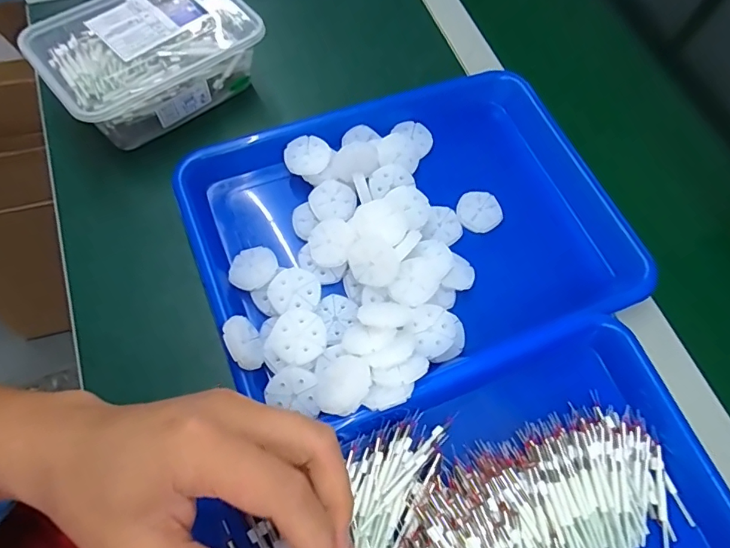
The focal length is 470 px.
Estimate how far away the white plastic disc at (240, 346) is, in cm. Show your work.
Edge pixels: (230, 317), (257, 369)
True span ≈ 4.0 cm
Span in the image = √((257 - 230)² + (369 - 317)²) = 59 px
Depth = focal length · true span / span in the image = 470 · 4.0 / 59 = 31.9 cm
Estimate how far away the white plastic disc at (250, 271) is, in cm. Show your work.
Edge pixels: (229, 268), (278, 268)
True span ≈ 3.8 cm
Span in the image = 278 - 229 = 49 px
Depth = focal length · true span / span in the image = 470 · 3.8 / 49 = 36.4 cm
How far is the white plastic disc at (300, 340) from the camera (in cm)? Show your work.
Edge pixels: (266, 340), (327, 340)
True span ≈ 4.2 cm
Span in the image = 327 - 266 = 61 px
Depth = focal length · true span / span in the image = 470 · 4.2 / 61 = 32.4 cm
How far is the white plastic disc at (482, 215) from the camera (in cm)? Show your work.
Edge pixels: (456, 212), (503, 212)
True span ≈ 4.0 cm
Span in the image = 503 - 456 = 47 px
Depth = focal length · true span / span in the image = 470 · 4.0 / 47 = 40.0 cm
